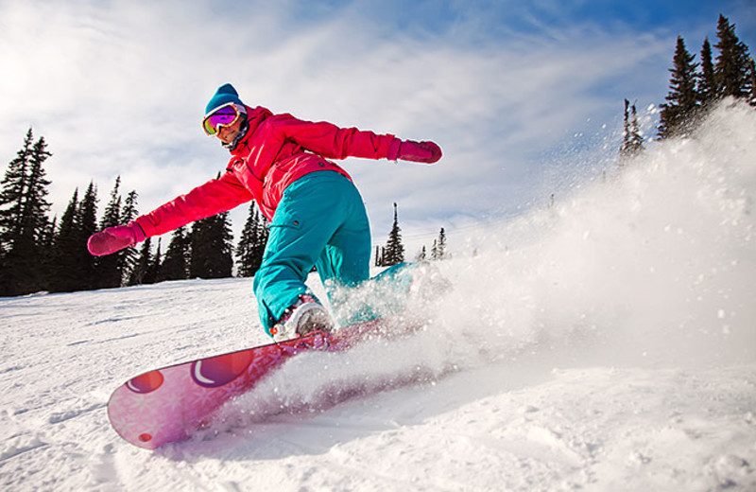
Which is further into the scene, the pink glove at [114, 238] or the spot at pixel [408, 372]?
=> The pink glove at [114, 238].
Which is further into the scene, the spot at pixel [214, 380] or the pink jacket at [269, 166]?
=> The pink jacket at [269, 166].
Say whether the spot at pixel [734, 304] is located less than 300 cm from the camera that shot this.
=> Yes.
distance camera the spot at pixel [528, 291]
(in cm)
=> About 149.1 cm.
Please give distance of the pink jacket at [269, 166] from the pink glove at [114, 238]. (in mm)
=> About 857 mm.
